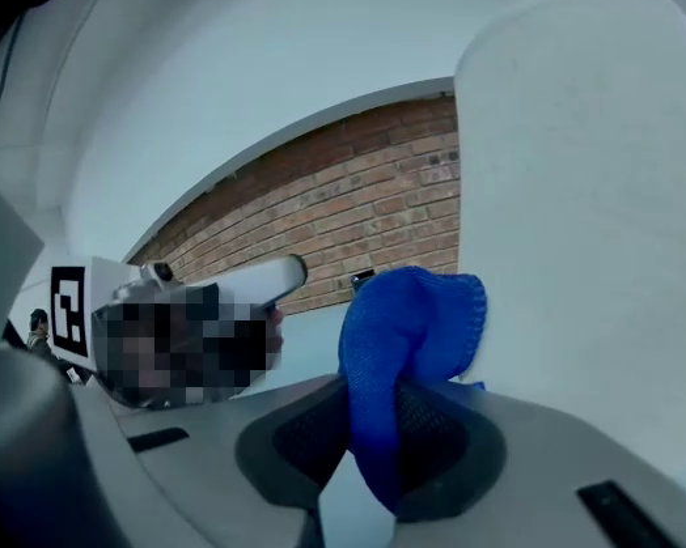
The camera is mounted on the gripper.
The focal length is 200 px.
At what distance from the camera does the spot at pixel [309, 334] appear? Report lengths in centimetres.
Depth: 68.2 centimetres.
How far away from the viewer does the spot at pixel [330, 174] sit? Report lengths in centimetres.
It's 70.0 centimetres away.
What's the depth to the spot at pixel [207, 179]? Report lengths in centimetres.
I'd estimate 71.1 centimetres.
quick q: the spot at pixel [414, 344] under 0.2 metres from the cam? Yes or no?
yes
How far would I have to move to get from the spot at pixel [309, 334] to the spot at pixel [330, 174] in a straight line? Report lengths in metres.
It's about 0.585 metres.
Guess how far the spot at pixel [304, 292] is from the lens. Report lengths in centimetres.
Its depth is about 87.5 centimetres.
